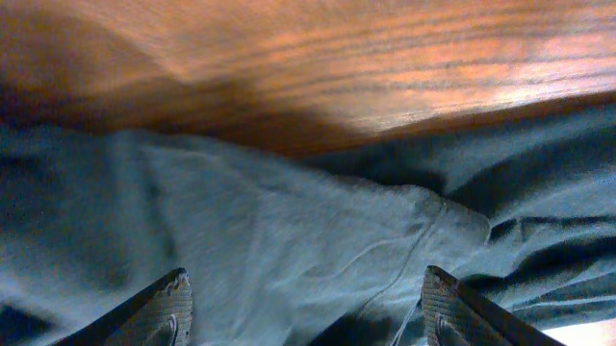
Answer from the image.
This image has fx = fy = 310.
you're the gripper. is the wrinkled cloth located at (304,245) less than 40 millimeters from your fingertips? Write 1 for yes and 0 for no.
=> 0
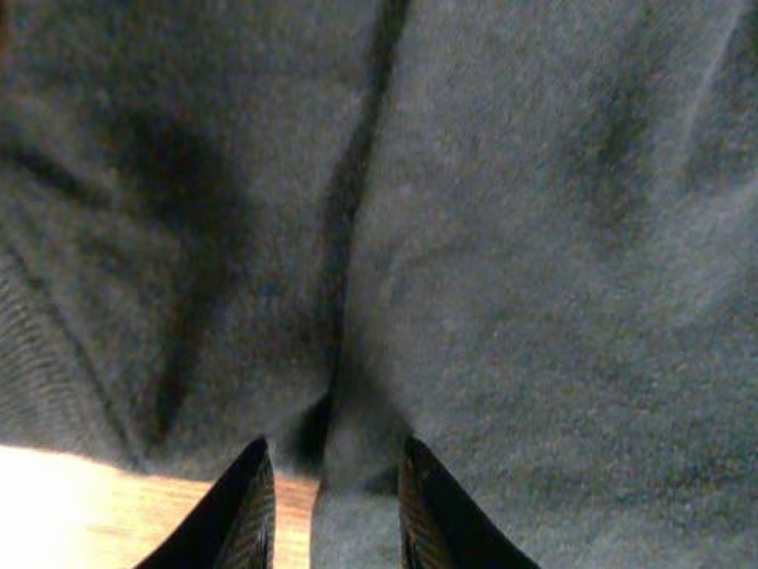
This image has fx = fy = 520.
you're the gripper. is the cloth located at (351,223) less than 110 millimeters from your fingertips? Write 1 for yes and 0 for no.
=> 1
